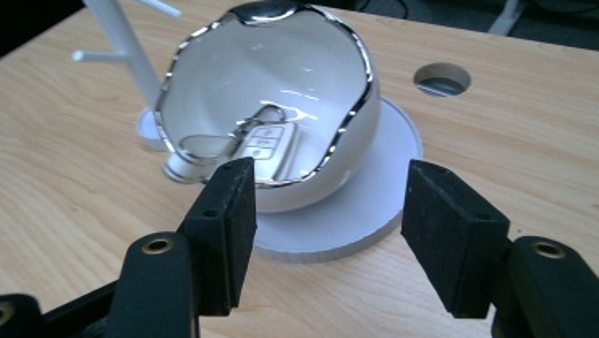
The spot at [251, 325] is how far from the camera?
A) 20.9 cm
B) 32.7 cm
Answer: A)
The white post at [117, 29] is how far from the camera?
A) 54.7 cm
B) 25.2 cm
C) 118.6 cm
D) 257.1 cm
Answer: B)
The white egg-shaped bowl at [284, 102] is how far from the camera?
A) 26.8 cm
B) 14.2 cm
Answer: A)
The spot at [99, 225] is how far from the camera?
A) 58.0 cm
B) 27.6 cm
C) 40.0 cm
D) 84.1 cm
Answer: B)
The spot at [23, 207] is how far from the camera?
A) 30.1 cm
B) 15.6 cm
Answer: A)
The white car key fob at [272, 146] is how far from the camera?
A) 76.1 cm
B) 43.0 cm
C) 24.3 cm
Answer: C)
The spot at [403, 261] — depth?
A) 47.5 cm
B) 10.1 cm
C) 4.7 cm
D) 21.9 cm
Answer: D)
